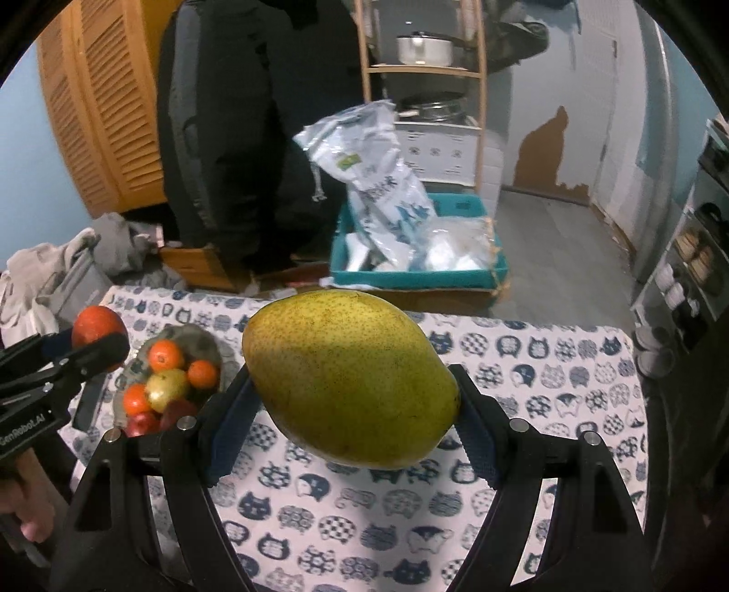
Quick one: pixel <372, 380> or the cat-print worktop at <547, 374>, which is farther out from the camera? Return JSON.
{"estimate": "cat-print worktop at <547, 374>"}

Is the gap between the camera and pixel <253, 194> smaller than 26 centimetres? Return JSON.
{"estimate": false}

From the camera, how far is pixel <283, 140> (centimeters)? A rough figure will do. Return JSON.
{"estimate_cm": 52}

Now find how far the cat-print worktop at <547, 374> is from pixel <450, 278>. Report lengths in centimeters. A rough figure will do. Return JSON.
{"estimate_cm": 25}

